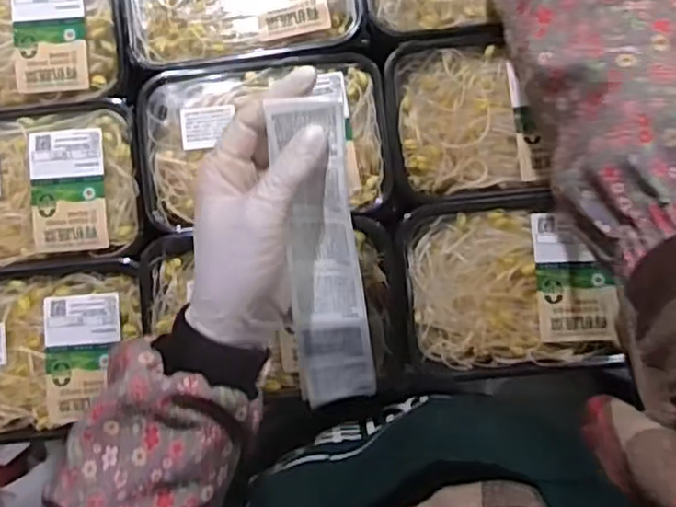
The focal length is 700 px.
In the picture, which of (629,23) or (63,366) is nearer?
(629,23)

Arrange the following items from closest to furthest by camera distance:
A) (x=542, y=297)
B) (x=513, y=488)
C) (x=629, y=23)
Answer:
(x=513, y=488), (x=629, y=23), (x=542, y=297)

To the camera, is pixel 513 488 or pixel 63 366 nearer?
pixel 513 488

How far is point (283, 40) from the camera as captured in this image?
0.505m

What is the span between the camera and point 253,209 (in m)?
0.348

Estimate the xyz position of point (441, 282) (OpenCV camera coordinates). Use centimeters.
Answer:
(7.4, 2.0, 50.2)

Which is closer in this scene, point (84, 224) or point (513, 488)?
point (513, 488)

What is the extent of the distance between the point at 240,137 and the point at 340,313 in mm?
114

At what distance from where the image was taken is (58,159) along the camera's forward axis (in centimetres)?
50.3

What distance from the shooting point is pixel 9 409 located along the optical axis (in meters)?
0.509

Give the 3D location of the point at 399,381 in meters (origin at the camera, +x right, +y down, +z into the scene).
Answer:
(0.043, 0.089, 0.502)

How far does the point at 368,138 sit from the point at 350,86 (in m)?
0.041

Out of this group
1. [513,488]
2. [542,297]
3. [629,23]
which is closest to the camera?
[513,488]

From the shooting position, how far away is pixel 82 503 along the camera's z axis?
37.0cm

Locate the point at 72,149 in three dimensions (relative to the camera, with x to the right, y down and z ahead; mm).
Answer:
(-197, -77, 502)

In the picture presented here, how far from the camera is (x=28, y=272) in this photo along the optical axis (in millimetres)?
506

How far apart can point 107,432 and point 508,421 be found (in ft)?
0.689

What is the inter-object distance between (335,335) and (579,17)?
0.727 feet

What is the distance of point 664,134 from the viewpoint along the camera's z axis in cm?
31.1

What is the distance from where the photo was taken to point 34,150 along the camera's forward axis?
50.3cm

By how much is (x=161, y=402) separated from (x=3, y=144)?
0.885 feet

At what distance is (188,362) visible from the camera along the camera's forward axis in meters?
0.376

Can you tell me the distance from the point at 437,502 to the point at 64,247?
0.324m
